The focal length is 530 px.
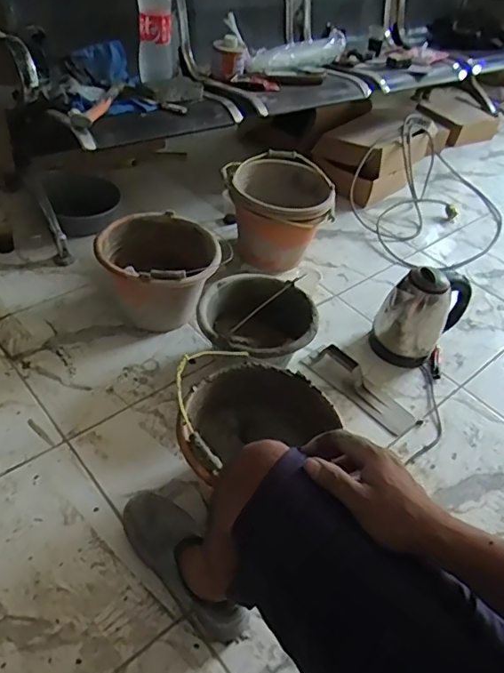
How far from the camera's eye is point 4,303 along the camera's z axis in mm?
1328

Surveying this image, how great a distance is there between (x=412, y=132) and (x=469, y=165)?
51.3cm

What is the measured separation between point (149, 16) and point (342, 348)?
105.4cm

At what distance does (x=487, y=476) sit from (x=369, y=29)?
1.899 metres

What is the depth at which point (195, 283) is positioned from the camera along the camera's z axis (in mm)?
1190

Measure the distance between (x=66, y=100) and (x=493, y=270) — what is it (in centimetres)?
135.4

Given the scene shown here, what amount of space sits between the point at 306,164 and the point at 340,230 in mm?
294

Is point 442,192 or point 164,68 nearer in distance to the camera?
point 164,68

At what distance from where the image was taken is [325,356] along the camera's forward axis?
1.270 metres

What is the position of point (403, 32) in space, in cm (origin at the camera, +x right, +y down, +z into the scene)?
(71.7, -144.3, 250.3)

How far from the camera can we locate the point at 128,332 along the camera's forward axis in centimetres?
130.3

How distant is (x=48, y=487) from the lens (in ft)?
3.209

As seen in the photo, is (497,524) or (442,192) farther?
(442,192)

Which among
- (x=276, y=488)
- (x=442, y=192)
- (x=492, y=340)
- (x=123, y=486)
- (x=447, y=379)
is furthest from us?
(x=442, y=192)

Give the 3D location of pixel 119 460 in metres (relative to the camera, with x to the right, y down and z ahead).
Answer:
(-0.259, 0.242, 1.041)

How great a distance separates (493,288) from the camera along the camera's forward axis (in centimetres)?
161.1

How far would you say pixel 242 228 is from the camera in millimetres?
1517

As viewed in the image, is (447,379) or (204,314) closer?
(204,314)

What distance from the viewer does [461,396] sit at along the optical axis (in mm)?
1273

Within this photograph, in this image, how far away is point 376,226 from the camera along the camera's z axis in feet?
5.843

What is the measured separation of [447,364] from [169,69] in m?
1.137

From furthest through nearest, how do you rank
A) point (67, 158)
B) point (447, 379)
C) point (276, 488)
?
point (67, 158)
point (447, 379)
point (276, 488)

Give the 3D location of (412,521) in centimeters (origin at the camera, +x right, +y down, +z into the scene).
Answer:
(13.2, 15.2, 44.7)
